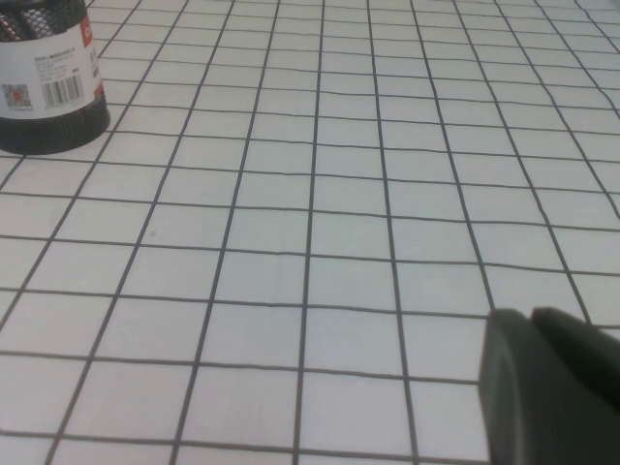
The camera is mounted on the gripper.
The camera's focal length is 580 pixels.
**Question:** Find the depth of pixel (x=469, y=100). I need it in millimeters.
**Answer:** 487 mm

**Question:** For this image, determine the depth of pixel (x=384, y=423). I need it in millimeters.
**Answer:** 252 mm

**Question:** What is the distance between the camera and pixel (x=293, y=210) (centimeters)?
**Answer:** 36.3 cm

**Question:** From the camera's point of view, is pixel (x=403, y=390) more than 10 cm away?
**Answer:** yep

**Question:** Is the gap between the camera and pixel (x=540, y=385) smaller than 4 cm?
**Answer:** nope

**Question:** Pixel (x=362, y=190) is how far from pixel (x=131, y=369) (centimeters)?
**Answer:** 18.8 cm

